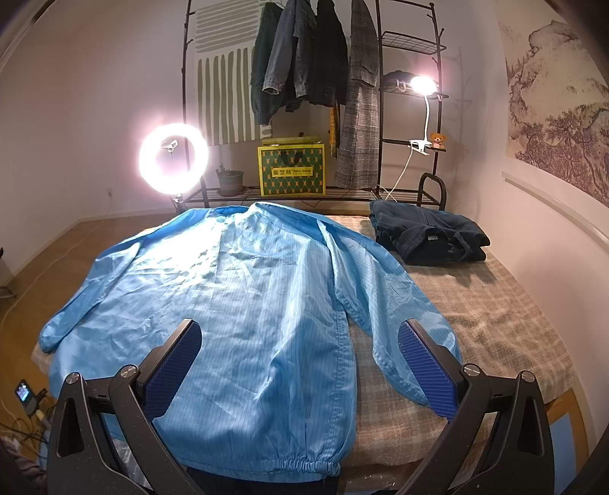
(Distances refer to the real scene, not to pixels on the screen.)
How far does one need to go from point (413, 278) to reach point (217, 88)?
4.086 ft

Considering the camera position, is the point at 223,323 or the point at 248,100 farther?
the point at 248,100

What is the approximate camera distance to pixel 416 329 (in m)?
0.09

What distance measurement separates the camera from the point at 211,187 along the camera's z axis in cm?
136.8

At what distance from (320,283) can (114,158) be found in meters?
2.31

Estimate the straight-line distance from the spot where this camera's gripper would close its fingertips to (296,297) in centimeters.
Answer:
24.5

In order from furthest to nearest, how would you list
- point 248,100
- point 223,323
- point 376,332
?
1. point 248,100
2. point 223,323
3. point 376,332

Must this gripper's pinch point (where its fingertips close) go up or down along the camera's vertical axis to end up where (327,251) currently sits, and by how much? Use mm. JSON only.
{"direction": "up", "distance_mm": 40}

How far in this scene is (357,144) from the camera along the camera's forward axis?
903mm

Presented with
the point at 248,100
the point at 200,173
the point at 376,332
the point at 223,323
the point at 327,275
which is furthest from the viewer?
the point at 248,100

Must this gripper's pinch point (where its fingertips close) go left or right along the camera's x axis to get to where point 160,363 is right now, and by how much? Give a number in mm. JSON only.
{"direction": "left", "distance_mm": 54}

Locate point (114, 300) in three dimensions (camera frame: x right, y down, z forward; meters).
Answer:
(-0.412, 0.106, 0.392)

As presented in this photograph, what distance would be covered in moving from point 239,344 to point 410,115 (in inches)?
65.15

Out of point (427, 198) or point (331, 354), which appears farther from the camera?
point (427, 198)

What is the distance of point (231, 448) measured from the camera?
17.3 centimetres

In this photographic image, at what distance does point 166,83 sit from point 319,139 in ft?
4.43

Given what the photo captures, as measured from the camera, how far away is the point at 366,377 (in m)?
0.26

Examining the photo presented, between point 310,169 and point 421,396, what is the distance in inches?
41.81

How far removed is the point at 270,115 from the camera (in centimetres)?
87.2

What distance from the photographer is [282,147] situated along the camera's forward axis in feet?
3.45

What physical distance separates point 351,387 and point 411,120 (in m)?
1.64

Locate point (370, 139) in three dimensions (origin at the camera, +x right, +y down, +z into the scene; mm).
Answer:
(325, -514, 942)

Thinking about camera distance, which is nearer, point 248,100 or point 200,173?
point 200,173

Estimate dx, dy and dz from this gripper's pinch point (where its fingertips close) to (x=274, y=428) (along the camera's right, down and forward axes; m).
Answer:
(-0.028, 0.151, 0.069)

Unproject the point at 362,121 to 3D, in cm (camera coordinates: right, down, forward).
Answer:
(26.8, -56.3, 86.6)

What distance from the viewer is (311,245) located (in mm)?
499

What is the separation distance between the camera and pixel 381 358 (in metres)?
0.25
